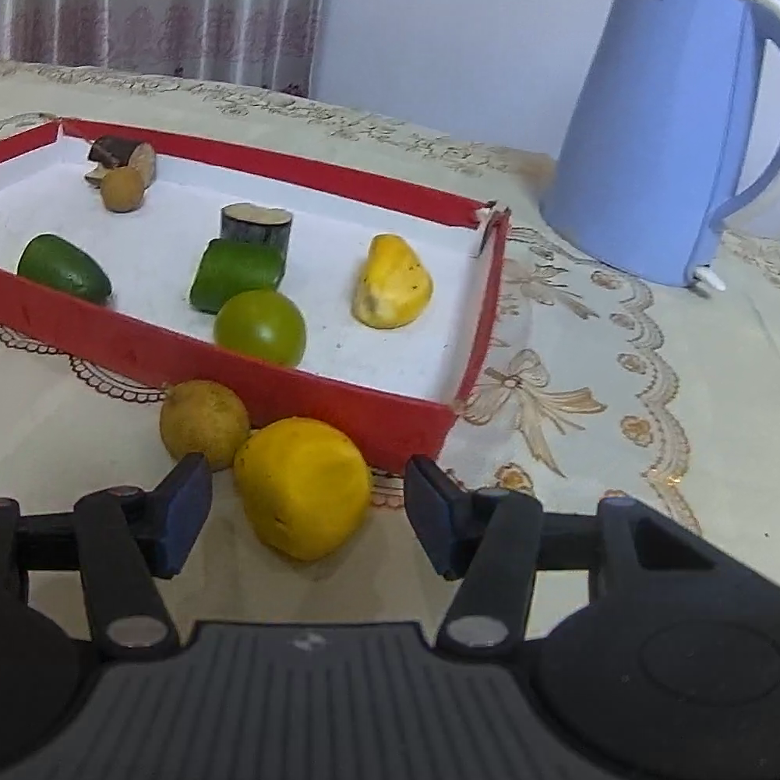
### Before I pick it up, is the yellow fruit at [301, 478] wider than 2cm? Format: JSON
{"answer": true}

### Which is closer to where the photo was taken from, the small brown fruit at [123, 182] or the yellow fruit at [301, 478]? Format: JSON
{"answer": "yellow fruit"}

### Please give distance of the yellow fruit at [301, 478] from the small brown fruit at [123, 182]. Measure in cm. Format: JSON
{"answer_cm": 23.1}

